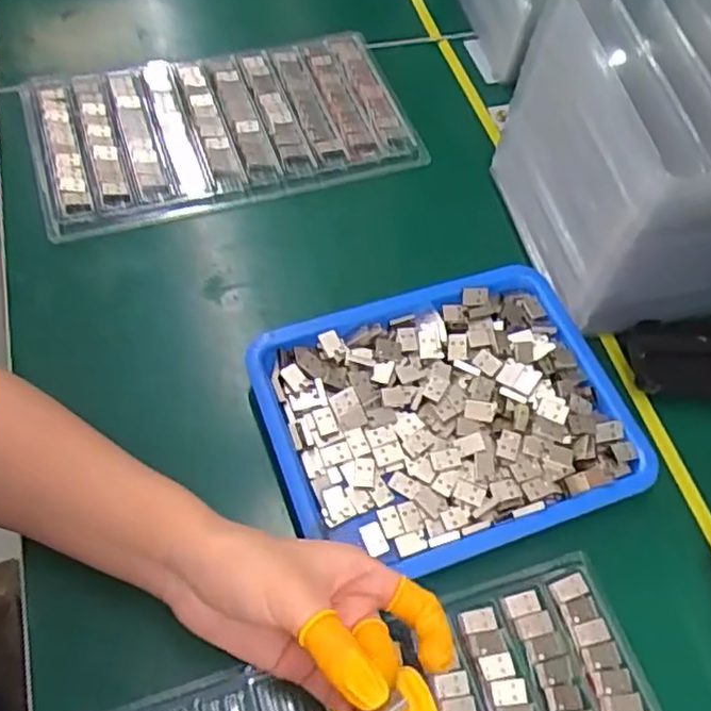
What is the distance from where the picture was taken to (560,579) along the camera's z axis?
0.409 m

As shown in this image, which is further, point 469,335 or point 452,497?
point 469,335

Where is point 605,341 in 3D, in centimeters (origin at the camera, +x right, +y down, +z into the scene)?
(17.4, -1.0, 49.6)

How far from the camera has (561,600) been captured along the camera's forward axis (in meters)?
0.404

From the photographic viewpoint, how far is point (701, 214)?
399 mm

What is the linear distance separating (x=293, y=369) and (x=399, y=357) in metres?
0.071

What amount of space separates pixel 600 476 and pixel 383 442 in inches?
5.18

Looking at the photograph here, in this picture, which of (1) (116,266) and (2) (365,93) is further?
(2) (365,93)

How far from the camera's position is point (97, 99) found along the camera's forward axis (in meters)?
0.581

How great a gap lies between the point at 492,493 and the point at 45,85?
476mm

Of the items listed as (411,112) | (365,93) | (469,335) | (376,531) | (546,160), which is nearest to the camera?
(376,531)

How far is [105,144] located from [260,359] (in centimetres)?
24.2

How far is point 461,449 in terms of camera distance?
17.18 inches

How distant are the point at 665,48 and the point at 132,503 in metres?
0.460

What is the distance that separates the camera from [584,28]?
45.7 cm

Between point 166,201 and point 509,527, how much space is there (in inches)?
13.47

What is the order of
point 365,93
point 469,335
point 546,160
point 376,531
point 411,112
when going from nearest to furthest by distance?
point 376,531 → point 469,335 → point 546,160 → point 365,93 → point 411,112

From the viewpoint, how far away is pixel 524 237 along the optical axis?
53.8cm

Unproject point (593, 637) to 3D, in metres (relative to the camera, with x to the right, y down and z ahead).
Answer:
(0.132, 0.156, 0.396)

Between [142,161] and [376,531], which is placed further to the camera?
[142,161]

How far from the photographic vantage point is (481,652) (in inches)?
15.25

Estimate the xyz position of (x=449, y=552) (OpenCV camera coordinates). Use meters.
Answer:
(0.053, 0.111, 0.400)

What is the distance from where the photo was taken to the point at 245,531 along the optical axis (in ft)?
1.100
